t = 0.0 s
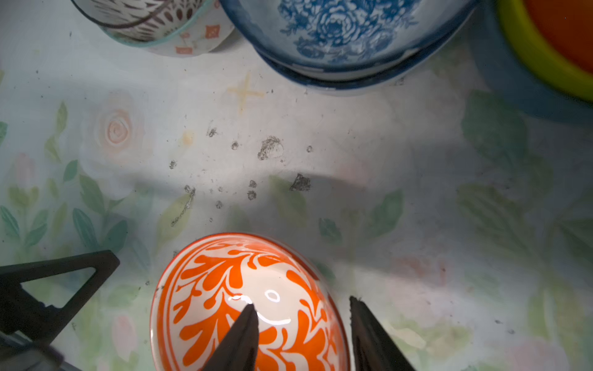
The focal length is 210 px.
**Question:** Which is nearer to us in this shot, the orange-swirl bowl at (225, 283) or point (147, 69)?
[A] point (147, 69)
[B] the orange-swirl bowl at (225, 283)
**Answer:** B

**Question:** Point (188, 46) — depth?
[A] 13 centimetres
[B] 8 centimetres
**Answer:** A

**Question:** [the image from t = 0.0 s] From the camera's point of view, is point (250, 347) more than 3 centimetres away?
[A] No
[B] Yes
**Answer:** B

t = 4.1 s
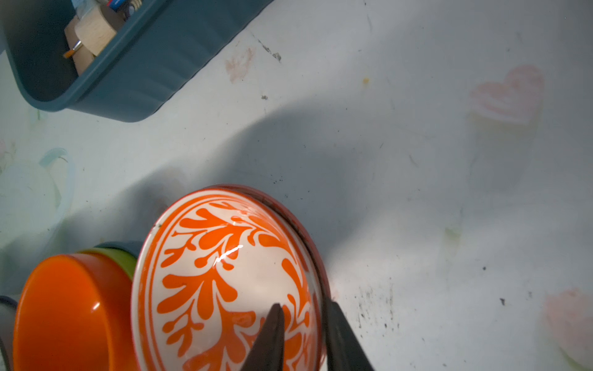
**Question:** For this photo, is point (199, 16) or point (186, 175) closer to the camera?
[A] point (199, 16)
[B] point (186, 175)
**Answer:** A

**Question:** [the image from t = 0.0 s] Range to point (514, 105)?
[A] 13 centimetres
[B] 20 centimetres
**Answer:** A

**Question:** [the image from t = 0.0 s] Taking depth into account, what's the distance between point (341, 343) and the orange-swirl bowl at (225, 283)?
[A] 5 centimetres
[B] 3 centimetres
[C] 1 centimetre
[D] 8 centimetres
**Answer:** D

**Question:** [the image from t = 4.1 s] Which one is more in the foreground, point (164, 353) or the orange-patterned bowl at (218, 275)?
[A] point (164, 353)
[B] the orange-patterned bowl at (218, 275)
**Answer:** A

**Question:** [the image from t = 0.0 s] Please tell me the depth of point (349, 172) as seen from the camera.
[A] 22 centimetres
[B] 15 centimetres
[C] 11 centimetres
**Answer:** B

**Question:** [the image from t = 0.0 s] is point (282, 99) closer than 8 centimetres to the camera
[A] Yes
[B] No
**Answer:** B

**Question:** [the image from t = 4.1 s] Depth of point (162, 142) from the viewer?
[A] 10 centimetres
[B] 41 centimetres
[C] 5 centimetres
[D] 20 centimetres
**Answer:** D

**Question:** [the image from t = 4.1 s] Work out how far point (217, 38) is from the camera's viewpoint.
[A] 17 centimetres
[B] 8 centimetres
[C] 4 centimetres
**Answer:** A

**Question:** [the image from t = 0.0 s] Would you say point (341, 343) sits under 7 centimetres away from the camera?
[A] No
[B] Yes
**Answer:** A

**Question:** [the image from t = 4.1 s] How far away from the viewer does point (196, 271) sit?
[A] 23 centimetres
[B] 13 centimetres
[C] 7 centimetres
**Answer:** B

